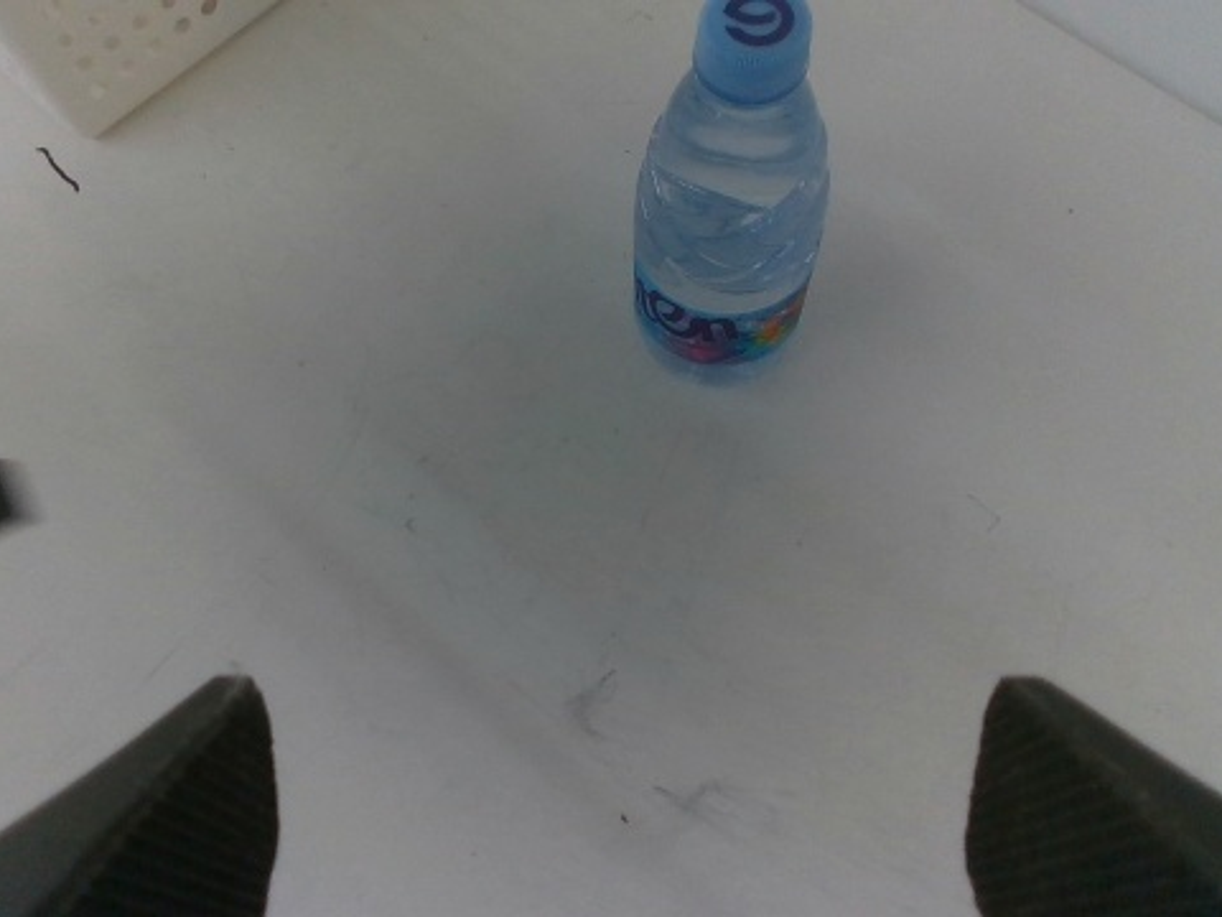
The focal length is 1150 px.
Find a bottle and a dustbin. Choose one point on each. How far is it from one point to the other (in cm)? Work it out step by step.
Bottle: pixel (729, 189), depth ≈ 33.8 cm
Dustbin: pixel (151, 52), depth ≈ 49.3 cm
Gap in the image plane ≈ 24.3 cm
Depth gap = 49.3 - 33.8 = 15.5 cm
Total distance = √(gap in the image plane² + depth gap²) = √(24.3² + 15.5²) = 28.8 cm
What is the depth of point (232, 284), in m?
0.472
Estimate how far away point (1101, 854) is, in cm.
9.2
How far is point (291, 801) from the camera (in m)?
0.389
